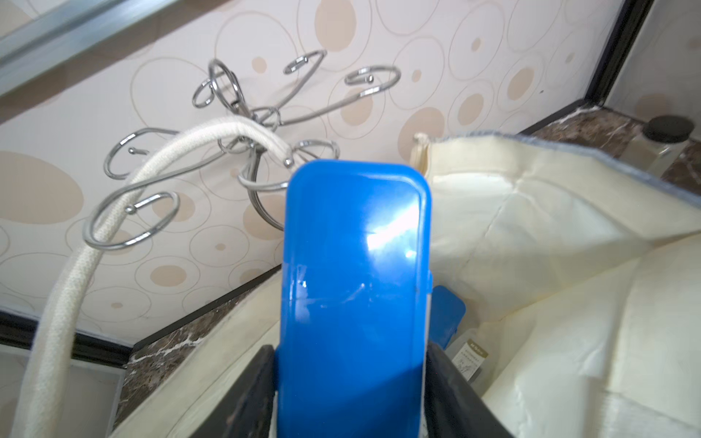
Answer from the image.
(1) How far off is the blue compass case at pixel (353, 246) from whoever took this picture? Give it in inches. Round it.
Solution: 3
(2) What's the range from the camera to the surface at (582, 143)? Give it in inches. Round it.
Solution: 19
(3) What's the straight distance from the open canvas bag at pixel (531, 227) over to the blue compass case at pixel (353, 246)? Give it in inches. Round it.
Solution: 7
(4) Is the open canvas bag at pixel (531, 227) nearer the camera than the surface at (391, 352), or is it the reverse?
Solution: surface at (391, 352)
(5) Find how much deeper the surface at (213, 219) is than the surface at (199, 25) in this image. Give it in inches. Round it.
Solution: 6
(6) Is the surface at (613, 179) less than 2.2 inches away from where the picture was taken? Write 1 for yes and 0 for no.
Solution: 0
